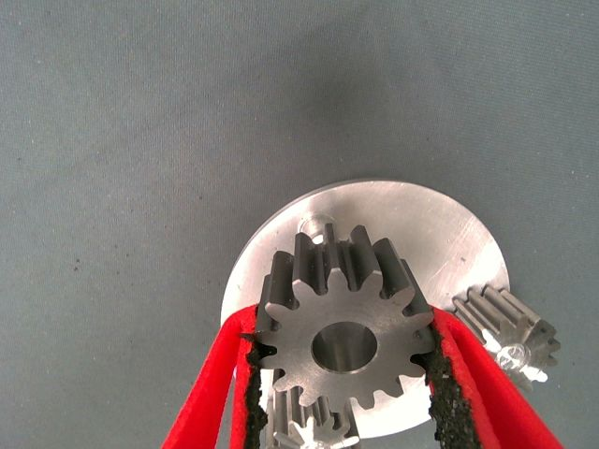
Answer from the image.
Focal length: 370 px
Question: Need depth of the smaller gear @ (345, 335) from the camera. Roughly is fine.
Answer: 4in.

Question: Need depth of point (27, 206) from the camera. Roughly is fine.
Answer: 6in.

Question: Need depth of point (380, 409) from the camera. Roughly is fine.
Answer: 8in.

